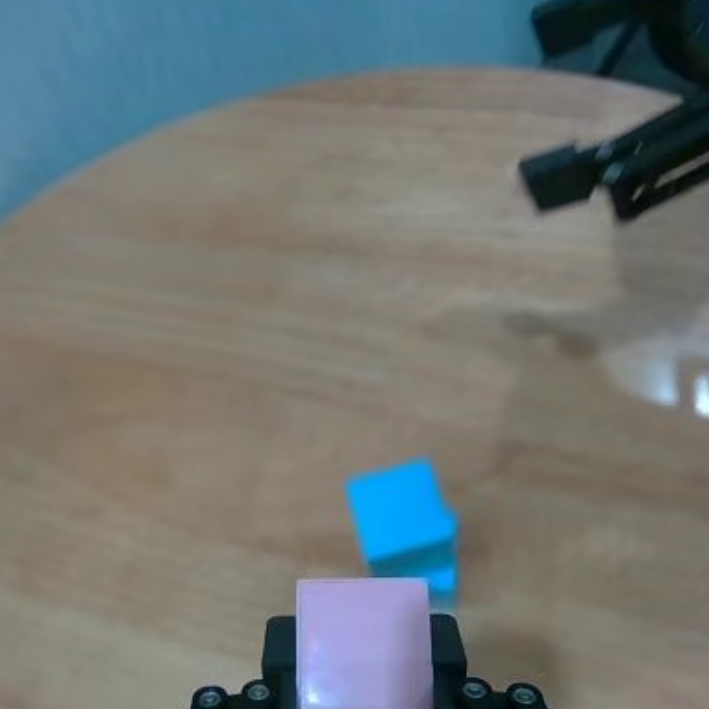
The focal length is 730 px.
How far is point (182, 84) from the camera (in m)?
0.521
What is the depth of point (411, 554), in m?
0.243
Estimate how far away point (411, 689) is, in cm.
15.9
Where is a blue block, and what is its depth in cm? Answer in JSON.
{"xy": [408, 528], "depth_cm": 24.1}
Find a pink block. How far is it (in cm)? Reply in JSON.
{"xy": [363, 630], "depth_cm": 16.4}
